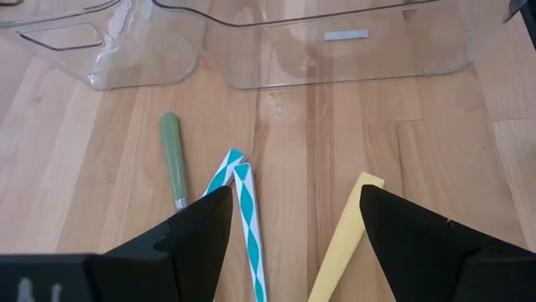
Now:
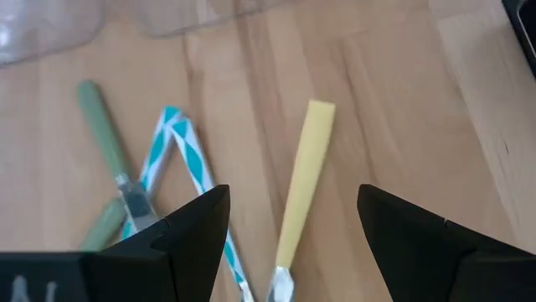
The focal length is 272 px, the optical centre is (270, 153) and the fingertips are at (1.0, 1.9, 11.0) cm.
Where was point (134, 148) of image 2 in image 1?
[197, 179]
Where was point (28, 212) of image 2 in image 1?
[95, 213]
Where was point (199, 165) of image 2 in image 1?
[251, 207]
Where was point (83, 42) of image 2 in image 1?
[174, 81]
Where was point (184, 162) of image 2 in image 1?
[238, 201]
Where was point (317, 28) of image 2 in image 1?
[378, 108]
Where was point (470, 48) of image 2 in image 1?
[523, 153]
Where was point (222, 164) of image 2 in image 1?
[270, 210]
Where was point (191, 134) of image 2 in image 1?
[249, 179]
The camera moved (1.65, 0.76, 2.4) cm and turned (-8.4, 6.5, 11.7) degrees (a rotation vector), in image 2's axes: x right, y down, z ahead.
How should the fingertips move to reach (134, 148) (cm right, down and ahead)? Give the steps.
Match in image 1: (197, 179)
Lens distortion: small
Corrected for the turn = (197, 179) rotated by (8.4, -6.5, -11.7) degrees = (167, 157)
Parallax in x = 167 - 134 = 33 px
Pixels from centre = 167 - 270 = -103 px
Depth = (focal length * move right - pixels from centre * move ahead) / parallax = (272 * 1.65 - (-103) * 2.4) / 33 = (448.8 - (-247.2)) / 33 = 696 / 33 = 21.1 cm
Right of the camera = (x - centre x) * depth / focal length = (134 - 270) * 21.1 / 272 = -10.6 cm
Down from the camera = (y - centre y) * depth / focal length = (148 - 153) * 21.1 / 272 = -0.4 cm
From the fingertips = (right, down, depth) - fingertips = (-10.6, -0.4, 21.1) - (1.0, 1.9, 11.0) = (-11.6, -2.3, 10.1) cm
If I closed now, would that point be between the fingertips? no
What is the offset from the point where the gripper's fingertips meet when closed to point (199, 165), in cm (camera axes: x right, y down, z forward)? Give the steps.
Match in image 1: (251, 207)
Lens distortion: small
Corrected for the turn = (251, 207) rotated by (8.4, -6.5, -11.7) degrees = (228, 173)
Parallax in x = 228 - 199 = 29 px
Pixels from centre = 228 - 270 = -42 px
Depth = (focal length * move right - pixels from centre * move ahead) / parallax = (272 * 1.65 - (-42) * 2.4) / 29 = (448.8 - (-100.8)) / 29 = 549.6 / 29 = 19.0 cm
Right of the camera = (x - centre x) * depth / focal length = (199 - 270) * 19.0 / 272 = -5.0 cm
Down from the camera = (y - centre y) * depth / focal length = (165 - 153) * 19.0 / 272 = 0.8 cm
From the fingertips = (right, down, depth) - fingertips = (-5.0, 0.8, 19.0) - (1.0, 1.9, 11.0) = (-6.0, -1.1, 8.0) cm
If I closed now, would that point be between the fingertips? no
